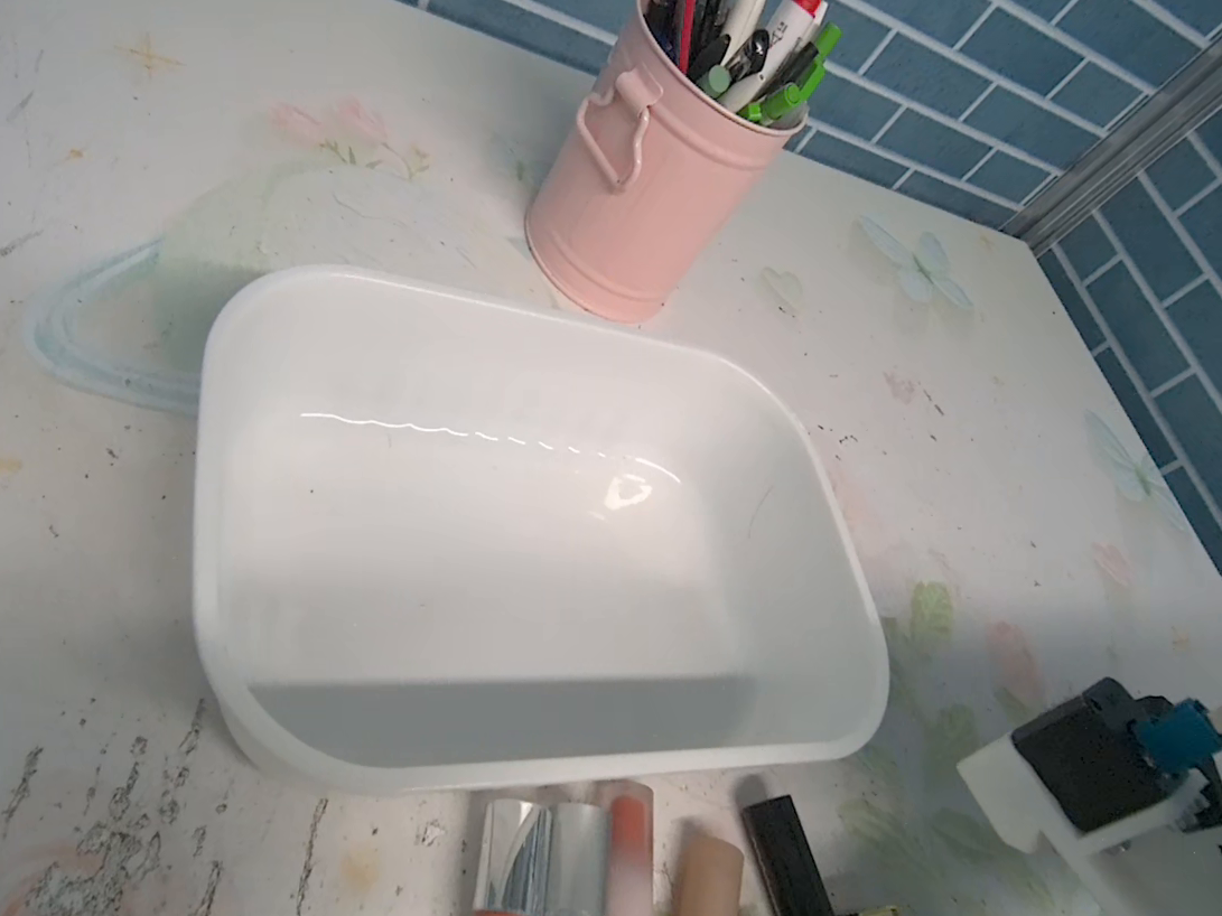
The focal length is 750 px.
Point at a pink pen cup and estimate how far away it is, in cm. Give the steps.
Position in the image: (664, 159)
Opposite edges: (550, 279), (698, 88)
Apparent span = sqrt((698 - 550)**2 + (279 - 88)**2) = 242 px
True span ~ 11.4 cm
Depth = focal length * true span / apparent span = 750 * 11.4 / 242 = 35.3 cm
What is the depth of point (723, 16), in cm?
34.6
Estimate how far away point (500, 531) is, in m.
0.313
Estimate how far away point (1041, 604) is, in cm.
47.1
